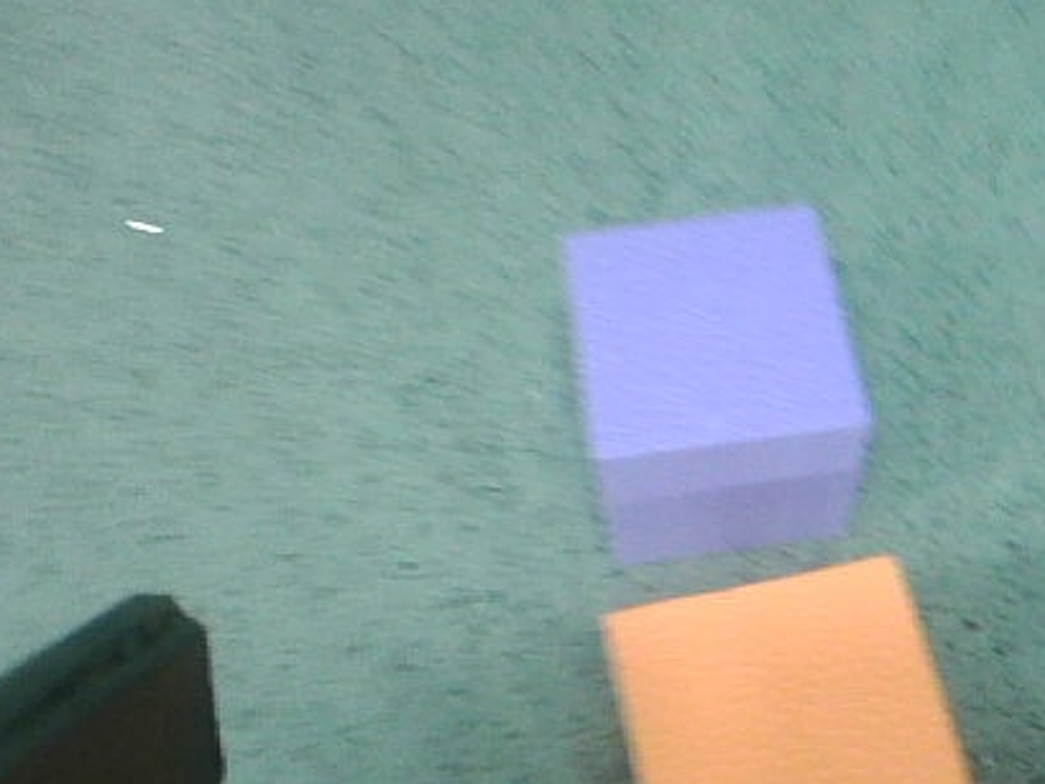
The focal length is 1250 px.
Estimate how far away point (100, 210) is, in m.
0.39
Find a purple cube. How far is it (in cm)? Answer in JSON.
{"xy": [729, 422], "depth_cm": 27.5}
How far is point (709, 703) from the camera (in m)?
0.24
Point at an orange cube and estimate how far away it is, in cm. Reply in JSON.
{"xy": [798, 754], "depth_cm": 23.6}
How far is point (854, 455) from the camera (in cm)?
28.4
